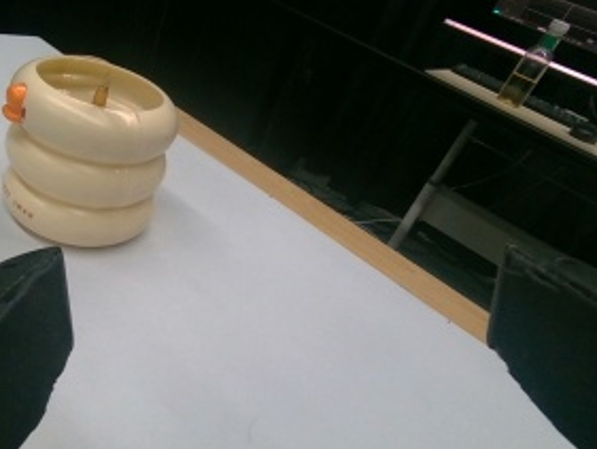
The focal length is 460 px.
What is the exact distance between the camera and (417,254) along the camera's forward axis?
6.434ft

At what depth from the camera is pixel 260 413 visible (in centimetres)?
25.1

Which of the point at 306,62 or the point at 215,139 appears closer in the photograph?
the point at 215,139

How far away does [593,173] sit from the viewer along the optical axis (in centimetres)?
101.7

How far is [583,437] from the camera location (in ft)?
0.24

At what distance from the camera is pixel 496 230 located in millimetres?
1711

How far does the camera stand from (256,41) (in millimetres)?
1575

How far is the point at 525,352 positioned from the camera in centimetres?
8.6

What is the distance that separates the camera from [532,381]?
0.278 feet

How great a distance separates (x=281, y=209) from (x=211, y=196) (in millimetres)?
72

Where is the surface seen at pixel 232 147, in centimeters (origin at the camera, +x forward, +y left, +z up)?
(57.8, 8.4, 9.6)

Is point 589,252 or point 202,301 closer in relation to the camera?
point 202,301

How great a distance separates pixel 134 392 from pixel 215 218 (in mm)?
191

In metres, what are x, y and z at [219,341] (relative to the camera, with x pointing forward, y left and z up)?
(0.281, 0.049, -0.072)

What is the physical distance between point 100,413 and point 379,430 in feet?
0.53

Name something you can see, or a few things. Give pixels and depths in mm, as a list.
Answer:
- cup (86, 156): 253 mm

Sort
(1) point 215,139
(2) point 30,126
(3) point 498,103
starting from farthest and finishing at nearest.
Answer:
(3) point 498,103 > (1) point 215,139 > (2) point 30,126

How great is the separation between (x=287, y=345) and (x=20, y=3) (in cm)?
128.6
